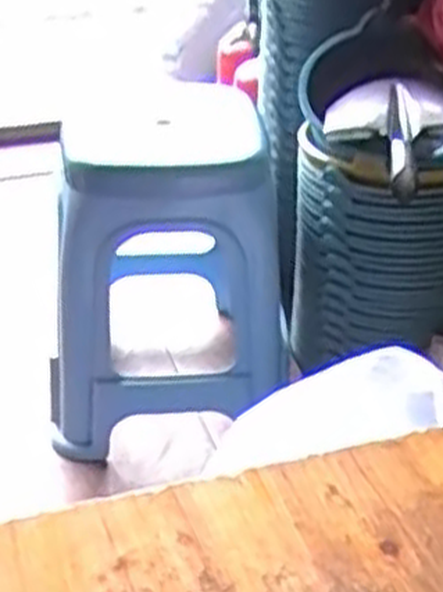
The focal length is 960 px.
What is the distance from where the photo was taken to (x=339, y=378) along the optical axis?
2.979 feet

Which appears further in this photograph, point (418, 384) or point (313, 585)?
point (418, 384)

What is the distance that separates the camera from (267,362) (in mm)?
1561

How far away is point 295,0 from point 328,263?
0.416 m

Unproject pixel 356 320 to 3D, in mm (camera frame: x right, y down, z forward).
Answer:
(203, 37, 1443)

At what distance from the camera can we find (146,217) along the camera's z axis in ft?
4.716

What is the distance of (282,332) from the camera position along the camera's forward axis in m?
1.526

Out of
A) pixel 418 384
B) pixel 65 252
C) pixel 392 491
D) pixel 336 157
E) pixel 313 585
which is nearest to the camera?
pixel 313 585

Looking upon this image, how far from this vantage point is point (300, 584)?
39.0 centimetres

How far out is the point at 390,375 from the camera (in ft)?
2.941

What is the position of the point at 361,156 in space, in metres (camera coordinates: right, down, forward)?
(0.181, -0.179, 1.255)

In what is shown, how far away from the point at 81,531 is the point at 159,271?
148.7 cm

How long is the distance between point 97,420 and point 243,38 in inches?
34.67

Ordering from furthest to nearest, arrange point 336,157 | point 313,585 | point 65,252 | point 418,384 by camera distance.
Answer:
point 65,252, point 336,157, point 418,384, point 313,585

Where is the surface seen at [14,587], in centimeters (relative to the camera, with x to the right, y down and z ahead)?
(-8.7, 12.2, 39.3)

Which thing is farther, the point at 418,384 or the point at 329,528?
the point at 418,384

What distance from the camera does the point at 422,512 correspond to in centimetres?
42.6

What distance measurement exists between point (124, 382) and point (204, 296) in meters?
0.378

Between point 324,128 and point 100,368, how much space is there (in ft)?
1.665

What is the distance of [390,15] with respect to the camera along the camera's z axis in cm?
144.6

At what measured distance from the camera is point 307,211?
1377mm

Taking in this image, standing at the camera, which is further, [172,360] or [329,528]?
[172,360]

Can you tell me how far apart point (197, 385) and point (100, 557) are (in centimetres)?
116.8
